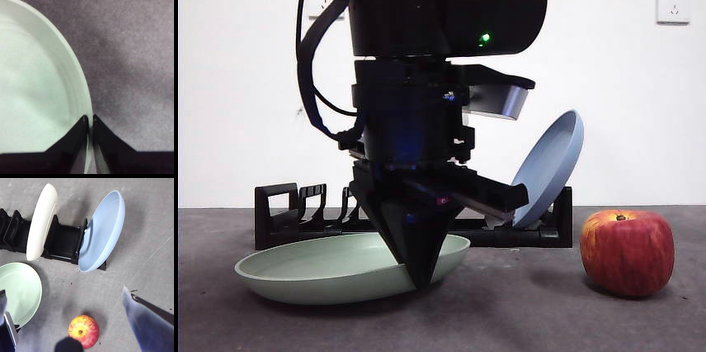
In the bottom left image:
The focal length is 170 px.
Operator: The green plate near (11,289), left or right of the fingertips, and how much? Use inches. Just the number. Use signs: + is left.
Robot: +6
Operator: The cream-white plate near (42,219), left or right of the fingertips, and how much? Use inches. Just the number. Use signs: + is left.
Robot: +2
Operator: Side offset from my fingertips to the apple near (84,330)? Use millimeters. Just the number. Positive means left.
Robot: -39
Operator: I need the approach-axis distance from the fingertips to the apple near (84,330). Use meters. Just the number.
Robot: 0.17
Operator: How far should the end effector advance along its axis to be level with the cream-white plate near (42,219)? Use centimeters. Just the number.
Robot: 23
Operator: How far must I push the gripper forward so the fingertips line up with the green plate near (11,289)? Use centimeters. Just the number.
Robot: 33
